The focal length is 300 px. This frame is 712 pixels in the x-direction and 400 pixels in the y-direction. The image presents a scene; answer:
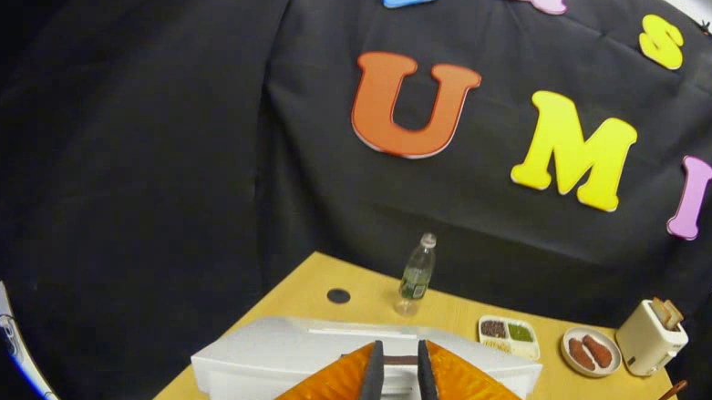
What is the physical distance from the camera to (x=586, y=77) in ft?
1.685

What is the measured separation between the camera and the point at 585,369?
1.208ft

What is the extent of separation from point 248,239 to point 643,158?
3.864 feet

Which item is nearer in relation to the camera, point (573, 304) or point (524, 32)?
point (524, 32)

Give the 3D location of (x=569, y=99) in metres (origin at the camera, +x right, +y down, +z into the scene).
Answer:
(0.517, -0.308, 0.549)

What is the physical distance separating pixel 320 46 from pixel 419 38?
0.266 metres

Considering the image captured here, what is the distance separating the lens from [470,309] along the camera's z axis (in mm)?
615

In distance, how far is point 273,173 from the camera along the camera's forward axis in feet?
2.705

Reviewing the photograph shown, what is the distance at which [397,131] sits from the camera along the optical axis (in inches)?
28.14

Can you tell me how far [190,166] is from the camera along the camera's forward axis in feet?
2.054

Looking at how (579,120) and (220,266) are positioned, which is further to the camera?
(220,266)

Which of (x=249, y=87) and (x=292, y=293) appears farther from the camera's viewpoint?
(x=249, y=87)

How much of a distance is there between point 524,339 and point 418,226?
418 mm

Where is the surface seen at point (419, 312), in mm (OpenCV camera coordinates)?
(136, 287, 597)

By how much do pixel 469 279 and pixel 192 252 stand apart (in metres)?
0.764

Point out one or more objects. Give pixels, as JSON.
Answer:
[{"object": "lid", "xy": [272, 353]}]

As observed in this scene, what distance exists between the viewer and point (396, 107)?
70.1cm

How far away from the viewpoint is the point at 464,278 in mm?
737
